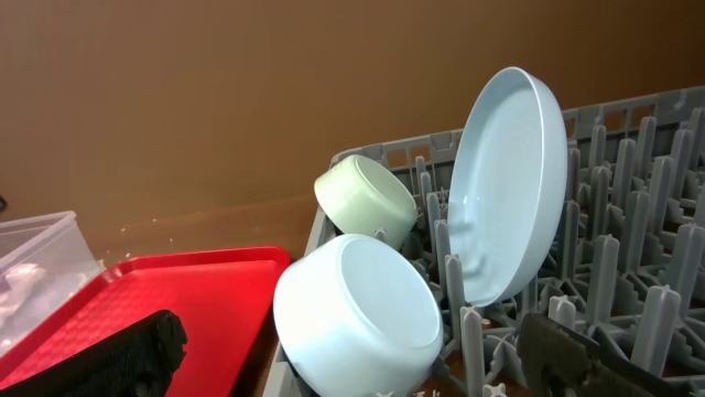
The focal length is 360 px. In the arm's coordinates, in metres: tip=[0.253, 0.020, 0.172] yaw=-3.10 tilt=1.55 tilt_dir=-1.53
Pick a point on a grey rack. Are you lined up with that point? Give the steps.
Grey rack: at (637, 232)
Where the gripper would land, going straight down: below the picture
Error right in the picture ≈ 0.220 m
Error up in the picture ≈ 0.186 m
Picture right, in the arm's axes = (cos(yaw), sin(yaw)) = (cos(-3.10), sin(-3.10)) = (-0.999, -0.042)
Picture up, in the arm's axes = (-sin(yaw), cos(yaw)) = (0.042, -0.999)
Move = error right × picture right + error up × picture up = 0.220 × (-0.999, -0.042) + 0.186 × (0.042, -0.999) = (-0.212, -0.195) m
New position = tip + move = (0.253, 0.020) + (-0.212, -0.195) = (0.041, -0.175) m
Length of the move = √((-0.212)² + (-0.195)²) = 0.288 m
Lined up (within 0.02 m)? 0.288 ≥ 0.02, so no
